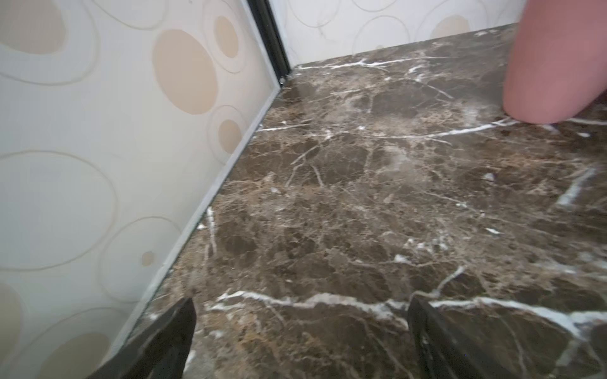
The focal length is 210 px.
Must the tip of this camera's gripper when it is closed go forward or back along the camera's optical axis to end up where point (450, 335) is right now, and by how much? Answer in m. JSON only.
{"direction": "back", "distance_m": 0.024}

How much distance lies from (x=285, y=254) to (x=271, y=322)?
0.054m

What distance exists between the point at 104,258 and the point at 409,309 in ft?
1.020

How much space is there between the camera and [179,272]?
23.1 cm

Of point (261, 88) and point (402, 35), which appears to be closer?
point (402, 35)

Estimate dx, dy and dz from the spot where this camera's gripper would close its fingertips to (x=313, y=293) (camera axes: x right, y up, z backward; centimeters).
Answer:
(1.0, -3.0, -7.9)

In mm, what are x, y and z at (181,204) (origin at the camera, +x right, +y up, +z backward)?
(-180, -21, -321)

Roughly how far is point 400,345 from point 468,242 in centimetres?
8.7

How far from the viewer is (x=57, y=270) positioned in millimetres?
209

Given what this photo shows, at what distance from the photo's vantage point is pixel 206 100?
1.136 ft

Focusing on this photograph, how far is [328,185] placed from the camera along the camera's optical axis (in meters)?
0.235

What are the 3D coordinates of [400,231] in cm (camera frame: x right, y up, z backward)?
(8.5, -3.4, -18.1)

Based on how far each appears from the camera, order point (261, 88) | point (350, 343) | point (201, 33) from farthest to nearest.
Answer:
point (261, 88)
point (201, 33)
point (350, 343)

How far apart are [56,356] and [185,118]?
11.27 inches

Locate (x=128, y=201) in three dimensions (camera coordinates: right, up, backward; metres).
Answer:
(-0.211, -0.014, -0.259)

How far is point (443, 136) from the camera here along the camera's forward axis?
0.732 ft

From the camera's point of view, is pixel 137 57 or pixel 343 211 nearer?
pixel 343 211

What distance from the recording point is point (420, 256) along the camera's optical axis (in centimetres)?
16.5

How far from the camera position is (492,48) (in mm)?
281

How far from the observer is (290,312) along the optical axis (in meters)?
0.171

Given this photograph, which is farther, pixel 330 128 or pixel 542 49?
pixel 330 128

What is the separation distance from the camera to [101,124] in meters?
0.231

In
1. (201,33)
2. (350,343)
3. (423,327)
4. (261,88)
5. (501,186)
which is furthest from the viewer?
(261,88)

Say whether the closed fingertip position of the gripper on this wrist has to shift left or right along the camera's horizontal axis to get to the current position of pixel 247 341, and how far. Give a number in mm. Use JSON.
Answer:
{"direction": "left", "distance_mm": 43}

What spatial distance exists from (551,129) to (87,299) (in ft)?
1.598

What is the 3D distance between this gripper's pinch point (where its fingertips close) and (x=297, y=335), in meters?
0.084

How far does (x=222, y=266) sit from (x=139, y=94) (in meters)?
0.223
